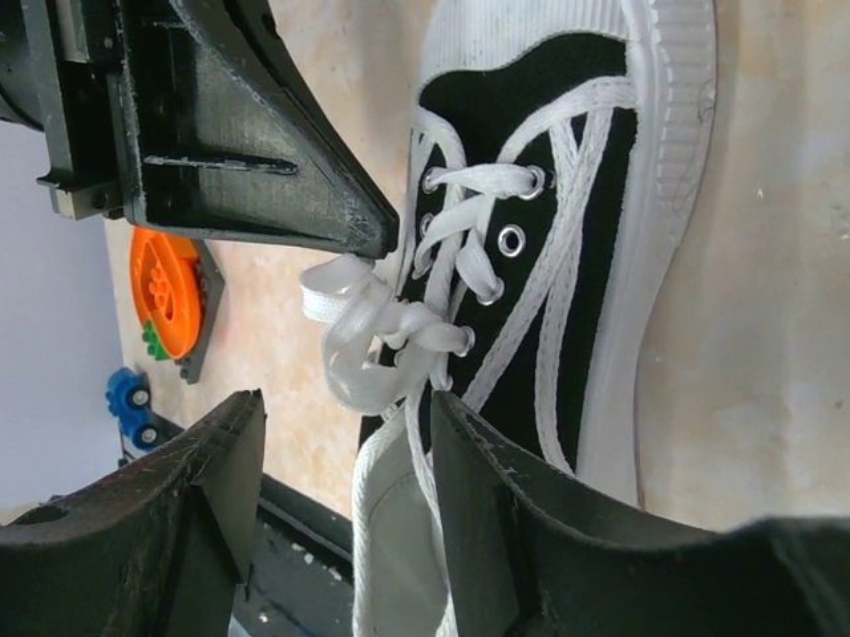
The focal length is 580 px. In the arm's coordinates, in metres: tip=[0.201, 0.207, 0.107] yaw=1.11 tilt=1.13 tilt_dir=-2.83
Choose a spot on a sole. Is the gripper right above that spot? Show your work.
Sole: pixel (674, 43)
Where the gripper would land: (394, 391)
Error right in the image ~ 0.044 m
Error up in the image ~ 0.090 m
Image right, in the arm's axes = (cos(yaw), sin(yaw)) = (cos(1.11), sin(1.11)) = (0.445, 0.896)
Image up, in the arm's axes = (-sin(yaw), cos(yaw)) = (-0.896, 0.445)
Move = error right * image right + error up * image up = 0.044 * (0.445, 0.896) + 0.090 * (-0.896, 0.445) = (-0.061, 0.079) m
Goal = tip + move = (0.201, 0.207) + (-0.061, 0.079) = (0.140, 0.286) m
Length of the move = sqrt((-0.061)**2 + 0.079**2) = 0.100 m
Lined up (within 0.02 m)? 0.100 >= 0.02, so no
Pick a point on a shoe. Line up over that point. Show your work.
Shoe: pixel (559, 140)
Where the gripper would land: (394, 391)
Error right in the image ~ 0.028 m
Error up in the image ~ 0.067 m
Image right, in the arm's axes = (cos(yaw), sin(yaw)) = (cos(1.11), sin(1.11)) = (0.445, 0.896)
Image up, in the arm's axes = (-sin(yaw), cos(yaw)) = (-0.896, 0.445)
Move = error right * image right + error up * image up = 0.028 * (0.445, 0.896) + 0.067 * (-0.896, 0.445) = (-0.048, 0.055) m
Goal = tip + move = (0.201, 0.207) + (-0.048, 0.055) = (0.153, 0.262) m
Length of the move = sqrt((-0.048)**2 + 0.055**2) = 0.073 m
Lined up before the move (within 0.02 m)? 0.073 >= 0.02, so no
